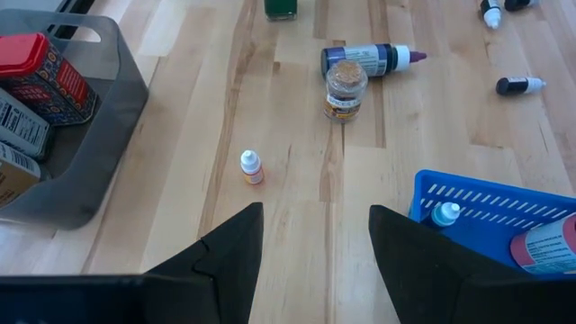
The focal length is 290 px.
**Question:** To slide the small white bottle located at column 445, row 214 away from the spice jar, which way should I push it, left or right, from the camera's view? Return JSON.
**Answer:** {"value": "right"}

**Question:** Suppose the small white bottle located at column 445, row 214 is dragged straight away from the spice jar. Which way does it move in the camera's view, left or right? Return JSON.
**Answer:** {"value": "right"}

